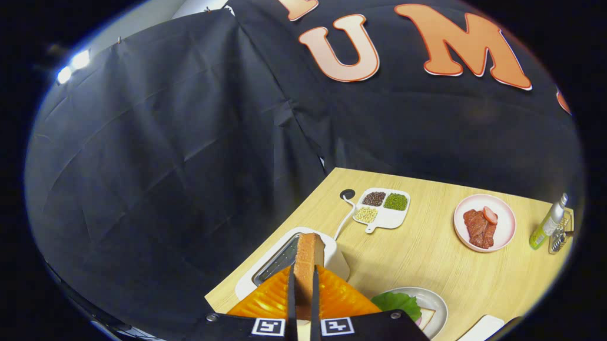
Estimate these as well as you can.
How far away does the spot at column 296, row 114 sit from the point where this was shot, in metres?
1.088 m
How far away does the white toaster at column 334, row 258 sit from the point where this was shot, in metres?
0.308 m
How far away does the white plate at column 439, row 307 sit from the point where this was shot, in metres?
0.206 m
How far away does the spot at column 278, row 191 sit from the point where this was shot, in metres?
1.122 m
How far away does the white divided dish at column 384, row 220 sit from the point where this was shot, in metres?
0.504 m
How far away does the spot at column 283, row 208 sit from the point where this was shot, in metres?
1.139 m
